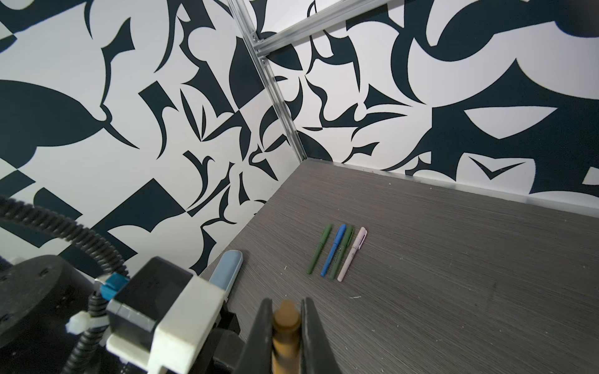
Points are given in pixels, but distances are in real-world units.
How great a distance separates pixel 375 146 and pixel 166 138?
60.3cm

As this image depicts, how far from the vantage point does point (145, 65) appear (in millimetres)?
520

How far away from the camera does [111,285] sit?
0.111 metres

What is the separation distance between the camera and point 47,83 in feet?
1.398

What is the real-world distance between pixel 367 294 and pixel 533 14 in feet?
1.589

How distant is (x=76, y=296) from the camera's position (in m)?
0.141

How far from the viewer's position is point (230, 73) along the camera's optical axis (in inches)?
26.00

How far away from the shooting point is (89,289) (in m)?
0.153

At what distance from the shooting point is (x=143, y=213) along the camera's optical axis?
1.929ft

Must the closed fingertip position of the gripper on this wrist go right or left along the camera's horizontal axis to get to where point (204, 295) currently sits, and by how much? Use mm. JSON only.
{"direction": "left", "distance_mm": 41}

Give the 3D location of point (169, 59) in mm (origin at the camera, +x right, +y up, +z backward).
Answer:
(-304, 320, -549)

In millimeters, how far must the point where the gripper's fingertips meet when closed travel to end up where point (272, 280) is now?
475

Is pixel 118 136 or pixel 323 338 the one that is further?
pixel 118 136

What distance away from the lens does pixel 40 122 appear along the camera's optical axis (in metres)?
0.431

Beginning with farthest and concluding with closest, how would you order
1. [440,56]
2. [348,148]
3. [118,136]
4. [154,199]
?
[348,148] → [154,199] → [118,136] → [440,56]

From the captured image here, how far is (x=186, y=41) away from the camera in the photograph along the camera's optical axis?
0.567m

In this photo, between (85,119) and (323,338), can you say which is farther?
(85,119)

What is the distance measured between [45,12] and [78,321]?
0.604 metres

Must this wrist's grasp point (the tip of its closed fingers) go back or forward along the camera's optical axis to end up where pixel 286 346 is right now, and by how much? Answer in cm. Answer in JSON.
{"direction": "back", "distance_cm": 1.8}

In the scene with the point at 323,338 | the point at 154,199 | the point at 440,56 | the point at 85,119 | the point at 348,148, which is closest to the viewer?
the point at 323,338

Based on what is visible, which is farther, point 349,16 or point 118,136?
point 118,136

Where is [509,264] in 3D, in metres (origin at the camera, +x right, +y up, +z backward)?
(0.386, -0.121, -0.361)

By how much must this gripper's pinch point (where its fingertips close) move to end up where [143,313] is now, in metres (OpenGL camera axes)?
(-0.063, -0.002, -0.001)

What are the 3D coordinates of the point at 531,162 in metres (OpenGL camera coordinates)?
(0.469, 0.049, -0.400)

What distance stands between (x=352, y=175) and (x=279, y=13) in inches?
18.64

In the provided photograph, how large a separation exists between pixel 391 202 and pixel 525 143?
25.7 cm

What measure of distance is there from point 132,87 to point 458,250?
799mm
